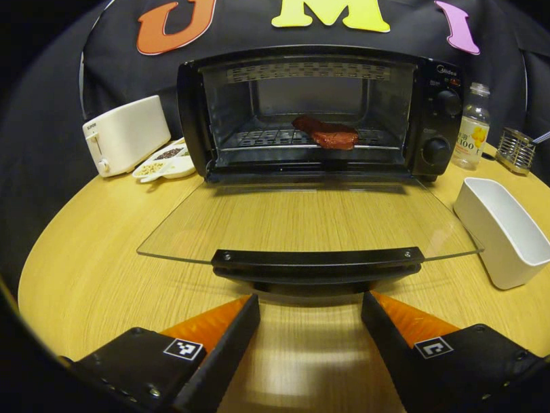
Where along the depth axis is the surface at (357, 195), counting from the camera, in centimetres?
Roughly 25.3 cm.
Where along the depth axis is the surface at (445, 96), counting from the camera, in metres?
It's 0.154 m away.
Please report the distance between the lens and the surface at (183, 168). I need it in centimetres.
Its depth is about 35.6 cm.
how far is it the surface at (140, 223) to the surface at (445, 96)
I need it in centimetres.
It's about 42.6 cm.
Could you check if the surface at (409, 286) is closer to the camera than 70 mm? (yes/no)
no
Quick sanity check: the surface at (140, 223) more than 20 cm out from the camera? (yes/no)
yes
